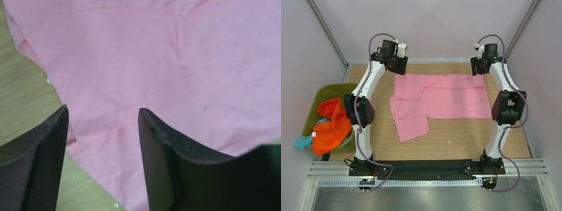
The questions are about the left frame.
Q1. Hey, is the pink cloth at pixel (157, 51) within 390 mm of your fingertips right now?
A1. yes

